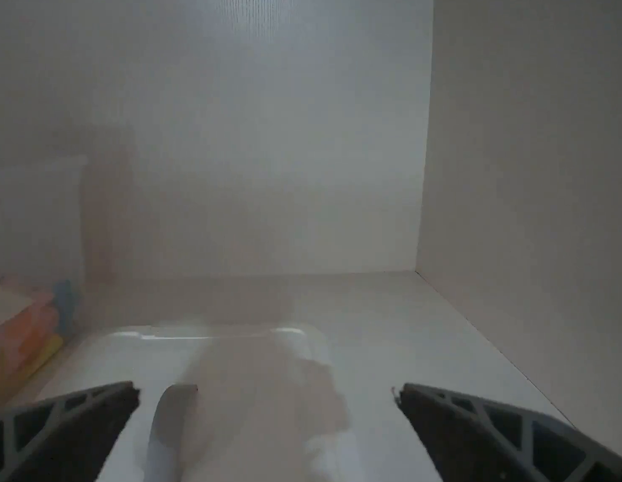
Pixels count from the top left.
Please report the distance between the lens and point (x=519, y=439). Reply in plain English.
Point (x=519, y=439) sits about 2.9 in away.

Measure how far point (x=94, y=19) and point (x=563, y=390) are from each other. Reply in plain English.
Roughly 30.5 in in a straight line.

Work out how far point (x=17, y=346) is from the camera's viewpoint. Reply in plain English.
Depth: 14.6 in.

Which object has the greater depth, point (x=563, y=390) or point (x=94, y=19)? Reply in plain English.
It would be point (x=94, y=19).

